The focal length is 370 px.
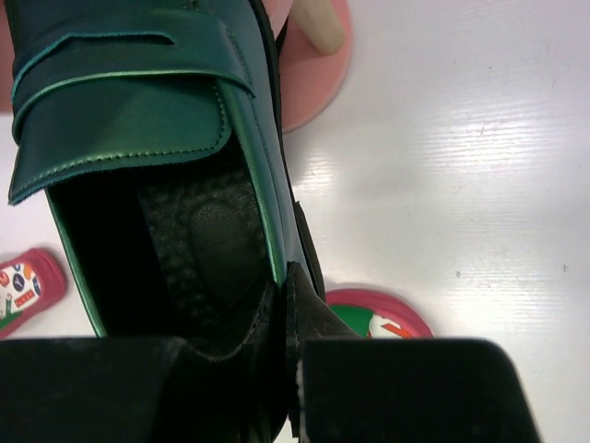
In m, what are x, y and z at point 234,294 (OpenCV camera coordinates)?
(-0.032, 0.037, 0.189)

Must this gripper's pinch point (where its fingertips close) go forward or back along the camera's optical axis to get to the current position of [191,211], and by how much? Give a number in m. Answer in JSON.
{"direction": "forward", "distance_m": 0.040}

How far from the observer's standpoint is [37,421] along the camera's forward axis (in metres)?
0.030

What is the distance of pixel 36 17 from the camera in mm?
129

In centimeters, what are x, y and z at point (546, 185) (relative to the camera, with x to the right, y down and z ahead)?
(22.3, -3.5, 32.3)

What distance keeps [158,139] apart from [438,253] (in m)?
0.315

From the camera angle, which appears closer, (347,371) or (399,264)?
(347,371)

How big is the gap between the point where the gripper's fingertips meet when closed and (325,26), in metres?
0.228

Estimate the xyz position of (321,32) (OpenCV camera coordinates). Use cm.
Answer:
(2.0, -15.6, 29.6)

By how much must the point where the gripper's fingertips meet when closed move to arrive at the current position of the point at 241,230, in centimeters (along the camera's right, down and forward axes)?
(-2.3, -1.6, 3.8)

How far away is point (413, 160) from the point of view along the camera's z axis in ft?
1.171

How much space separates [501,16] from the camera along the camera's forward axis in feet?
1.042

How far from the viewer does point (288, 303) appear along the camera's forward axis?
0.100m

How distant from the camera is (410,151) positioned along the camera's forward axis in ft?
1.171

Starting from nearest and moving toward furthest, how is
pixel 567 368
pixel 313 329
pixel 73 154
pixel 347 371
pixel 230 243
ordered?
pixel 347 371
pixel 313 329
pixel 73 154
pixel 230 243
pixel 567 368

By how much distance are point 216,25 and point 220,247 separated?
0.336 feet

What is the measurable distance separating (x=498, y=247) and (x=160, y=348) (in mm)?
370

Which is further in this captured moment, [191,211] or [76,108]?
[191,211]

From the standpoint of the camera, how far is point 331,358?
3.3 centimetres

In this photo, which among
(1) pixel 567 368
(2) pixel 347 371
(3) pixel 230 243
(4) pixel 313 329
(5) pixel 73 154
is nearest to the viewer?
(2) pixel 347 371

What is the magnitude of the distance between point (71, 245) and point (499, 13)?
0.374 meters

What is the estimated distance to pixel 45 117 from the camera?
0.111 m

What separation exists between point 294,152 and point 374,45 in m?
0.132

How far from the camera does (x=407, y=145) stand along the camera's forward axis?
0.357 metres

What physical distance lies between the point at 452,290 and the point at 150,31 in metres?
0.341

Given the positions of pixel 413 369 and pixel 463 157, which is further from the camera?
pixel 463 157

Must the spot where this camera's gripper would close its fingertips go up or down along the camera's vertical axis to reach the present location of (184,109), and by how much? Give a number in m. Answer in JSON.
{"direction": "up", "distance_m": 0.056}
